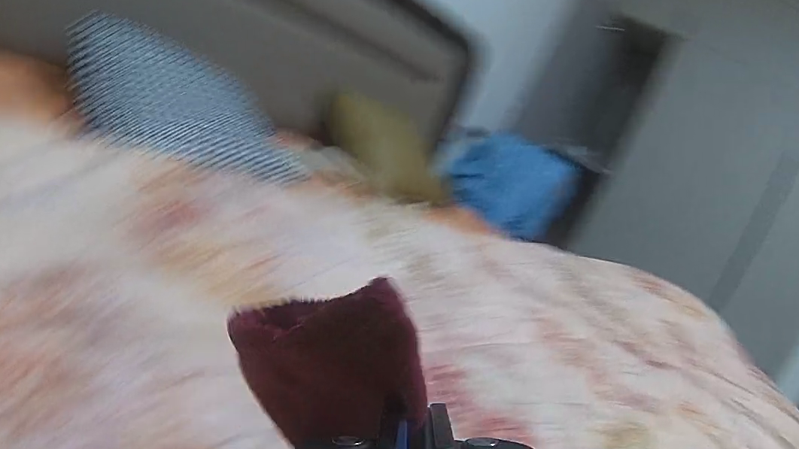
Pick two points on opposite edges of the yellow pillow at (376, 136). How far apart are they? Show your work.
True size ≈ 43.5 cm
Edges: (337, 93), (438, 203)
Size in the image = √((438 - 337)² + (203 - 93)²) = 149 px
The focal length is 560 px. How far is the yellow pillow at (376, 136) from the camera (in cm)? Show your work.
Distance = focal length · true size / size in the image = 560 · 43.5 / 149 = 163.5 cm
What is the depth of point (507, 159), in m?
2.599
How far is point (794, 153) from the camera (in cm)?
227.0
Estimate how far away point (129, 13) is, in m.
1.019
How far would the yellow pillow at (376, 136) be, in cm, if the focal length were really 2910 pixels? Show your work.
Distance = focal length · true size / size in the image = 2910 · 43.5 / 149 = 849.6 cm
